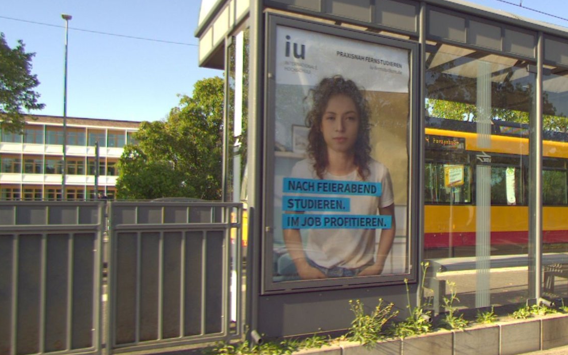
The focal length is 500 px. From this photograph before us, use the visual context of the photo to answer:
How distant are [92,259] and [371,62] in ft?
7.62

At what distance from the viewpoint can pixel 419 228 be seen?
3859mm

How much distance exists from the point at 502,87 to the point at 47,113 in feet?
266

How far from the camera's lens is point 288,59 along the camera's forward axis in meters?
3.53

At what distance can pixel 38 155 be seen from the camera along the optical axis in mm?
78154

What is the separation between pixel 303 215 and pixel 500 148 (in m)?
10.3

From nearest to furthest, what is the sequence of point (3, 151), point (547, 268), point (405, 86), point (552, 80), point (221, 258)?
1. point (221, 258)
2. point (405, 86)
3. point (547, 268)
4. point (552, 80)
5. point (3, 151)

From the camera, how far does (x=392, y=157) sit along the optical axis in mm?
3833

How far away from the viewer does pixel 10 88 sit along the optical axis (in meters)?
25.5

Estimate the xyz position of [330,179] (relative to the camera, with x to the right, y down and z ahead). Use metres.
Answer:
(0.35, 0.02, 3.69)

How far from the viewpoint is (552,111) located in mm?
7126

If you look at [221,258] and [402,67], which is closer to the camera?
[221,258]

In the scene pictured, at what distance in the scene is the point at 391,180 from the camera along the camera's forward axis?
3819 mm

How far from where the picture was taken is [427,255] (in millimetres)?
4423

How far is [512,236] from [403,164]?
1001cm

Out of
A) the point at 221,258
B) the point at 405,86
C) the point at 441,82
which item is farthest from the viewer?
the point at 441,82

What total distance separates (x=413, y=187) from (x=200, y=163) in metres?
34.0

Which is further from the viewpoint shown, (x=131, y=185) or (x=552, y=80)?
(x=131, y=185)

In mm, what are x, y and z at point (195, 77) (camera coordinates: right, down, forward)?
(-5692, -6313, 34176)

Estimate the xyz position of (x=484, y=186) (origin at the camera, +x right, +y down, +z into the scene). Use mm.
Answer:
(1805, 78, 4309)

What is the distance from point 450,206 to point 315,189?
8.90 m

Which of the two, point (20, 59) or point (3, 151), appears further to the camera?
point (3, 151)

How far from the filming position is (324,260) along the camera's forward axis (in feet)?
11.9
